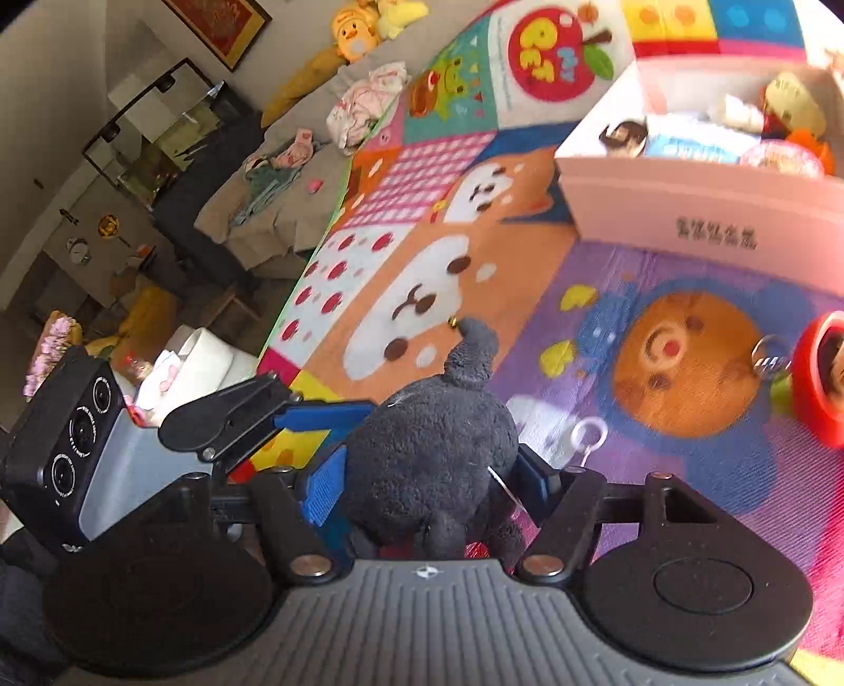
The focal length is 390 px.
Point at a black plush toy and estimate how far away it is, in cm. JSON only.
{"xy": [420, 482], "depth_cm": 10.8}
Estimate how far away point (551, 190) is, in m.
0.310
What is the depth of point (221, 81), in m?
1.953
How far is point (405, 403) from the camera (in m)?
0.121
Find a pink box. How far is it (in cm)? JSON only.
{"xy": [631, 191], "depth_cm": 18.6}
